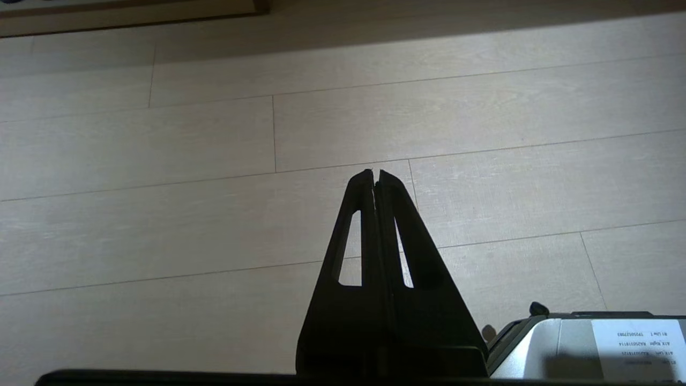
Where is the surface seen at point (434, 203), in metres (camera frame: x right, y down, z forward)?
(0.186, 0.016, 0.716)

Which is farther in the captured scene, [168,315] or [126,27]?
[126,27]

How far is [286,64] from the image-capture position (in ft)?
2.75

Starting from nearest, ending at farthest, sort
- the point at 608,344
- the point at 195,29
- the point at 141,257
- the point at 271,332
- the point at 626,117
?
the point at 608,344 < the point at 271,332 < the point at 141,257 < the point at 626,117 < the point at 195,29

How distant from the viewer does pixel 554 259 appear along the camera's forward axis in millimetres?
674

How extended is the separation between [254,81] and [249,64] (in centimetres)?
5.1

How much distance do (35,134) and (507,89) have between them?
42.69 inches

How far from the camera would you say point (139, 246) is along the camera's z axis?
69.4 cm

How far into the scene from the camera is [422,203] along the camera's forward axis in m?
0.71

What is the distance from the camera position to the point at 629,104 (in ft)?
2.57

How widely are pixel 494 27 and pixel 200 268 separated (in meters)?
0.88

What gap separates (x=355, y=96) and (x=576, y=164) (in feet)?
1.65

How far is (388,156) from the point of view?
0.75m

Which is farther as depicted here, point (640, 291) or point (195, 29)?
point (195, 29)

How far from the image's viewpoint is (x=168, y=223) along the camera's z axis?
0.71 m

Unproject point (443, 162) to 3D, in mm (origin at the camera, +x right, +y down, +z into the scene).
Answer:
(213, -71, 746)

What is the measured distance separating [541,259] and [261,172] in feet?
1.94

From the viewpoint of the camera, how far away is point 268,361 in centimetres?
61.6

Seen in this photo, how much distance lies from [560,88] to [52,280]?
3.798ft

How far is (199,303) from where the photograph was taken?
0.65m

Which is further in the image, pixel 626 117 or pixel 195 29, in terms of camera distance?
pixel 195 29

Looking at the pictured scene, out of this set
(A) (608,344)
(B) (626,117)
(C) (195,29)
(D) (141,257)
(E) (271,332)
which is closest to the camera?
(A) (608,344)

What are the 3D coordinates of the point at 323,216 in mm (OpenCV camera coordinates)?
(-42, 42, 710)
